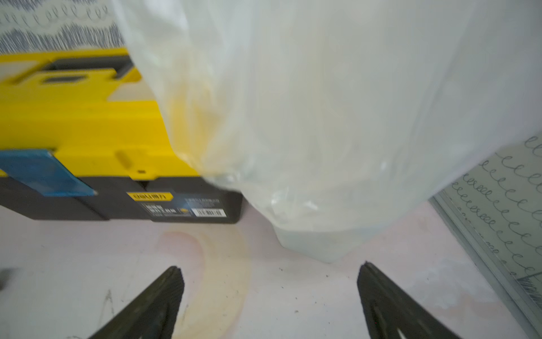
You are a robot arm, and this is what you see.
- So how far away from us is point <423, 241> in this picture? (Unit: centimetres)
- Roughly 25.4 centimetres from the viewpoint.
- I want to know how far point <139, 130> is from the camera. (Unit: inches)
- I'd say 6.0 inches.
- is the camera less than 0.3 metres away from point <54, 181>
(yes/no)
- yes
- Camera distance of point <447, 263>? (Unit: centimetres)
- I'd estimate 23.7 centimetres.
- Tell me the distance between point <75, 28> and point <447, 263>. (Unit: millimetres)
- It comes to 609 millimetres.
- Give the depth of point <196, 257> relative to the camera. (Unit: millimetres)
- Roughly 255 millimetres.
